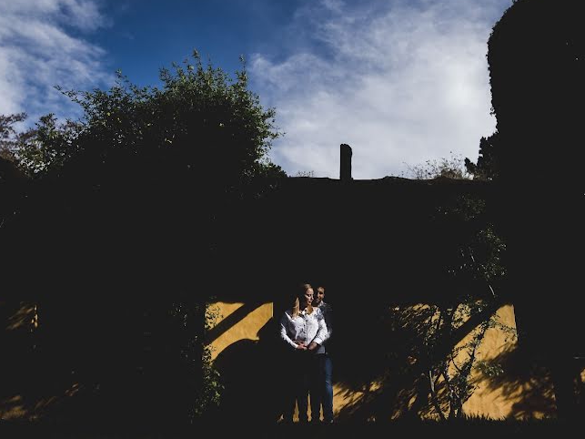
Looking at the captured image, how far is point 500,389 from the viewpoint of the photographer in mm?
7443

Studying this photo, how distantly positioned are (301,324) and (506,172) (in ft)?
19.9

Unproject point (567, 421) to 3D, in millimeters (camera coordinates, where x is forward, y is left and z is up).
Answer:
(2972, -2278, -1664)

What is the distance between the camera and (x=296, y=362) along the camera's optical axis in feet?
21.0

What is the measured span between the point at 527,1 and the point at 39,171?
39.0 ft

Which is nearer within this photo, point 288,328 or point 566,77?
point 288,328

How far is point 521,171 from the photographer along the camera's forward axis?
8136 millimetres

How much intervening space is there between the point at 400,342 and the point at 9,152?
107 ft

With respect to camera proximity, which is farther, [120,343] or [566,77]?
[566,77]

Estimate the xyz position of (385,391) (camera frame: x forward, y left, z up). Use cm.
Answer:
(733, -186, -340)

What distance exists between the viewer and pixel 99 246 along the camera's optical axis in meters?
6.98

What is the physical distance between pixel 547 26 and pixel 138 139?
9691mm

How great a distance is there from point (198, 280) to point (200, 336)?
0.95 metres

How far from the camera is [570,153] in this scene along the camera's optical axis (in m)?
7.51

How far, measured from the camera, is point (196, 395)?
6247 millimetres

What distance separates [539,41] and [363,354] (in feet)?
27.7

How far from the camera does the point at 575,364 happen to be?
7241 mm

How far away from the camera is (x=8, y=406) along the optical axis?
22.9ft

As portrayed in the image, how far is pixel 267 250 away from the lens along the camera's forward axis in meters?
7.91

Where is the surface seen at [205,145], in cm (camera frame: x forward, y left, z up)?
(715, 168, 145)
